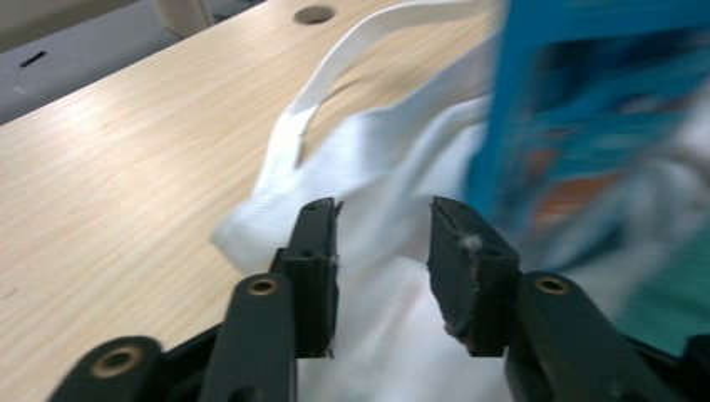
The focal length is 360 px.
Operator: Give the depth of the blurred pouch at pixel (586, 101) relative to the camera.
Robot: About 10.7 cm
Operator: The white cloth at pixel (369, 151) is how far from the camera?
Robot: About 23.5 cm
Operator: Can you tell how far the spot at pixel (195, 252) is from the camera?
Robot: About 22.9 cm
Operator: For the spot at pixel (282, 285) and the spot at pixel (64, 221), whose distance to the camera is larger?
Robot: The spot at pixel (64, 221)
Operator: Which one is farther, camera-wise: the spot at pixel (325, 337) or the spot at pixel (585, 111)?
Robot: The spot at pixel (585, 111)
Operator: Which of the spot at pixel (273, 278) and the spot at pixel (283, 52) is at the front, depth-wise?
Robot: The spot at pixel (273, 278)
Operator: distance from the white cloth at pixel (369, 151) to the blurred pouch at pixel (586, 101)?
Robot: About 14.1 cm
